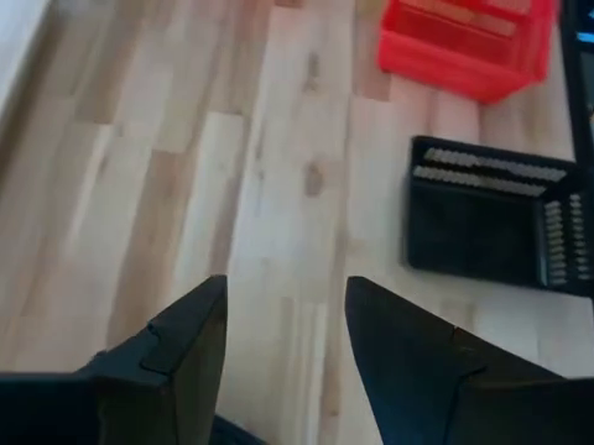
Prompt: Is the black basket at (504, 226) closest to the right or left edge of the photo? Return JSON.
Response: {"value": "right"}

Prompt: If this photo were cut into a left photo and a right photo, which one, right or left, would the red basket at (441, 31) mostly be missing from? Return JSON.
Response: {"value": "left"}

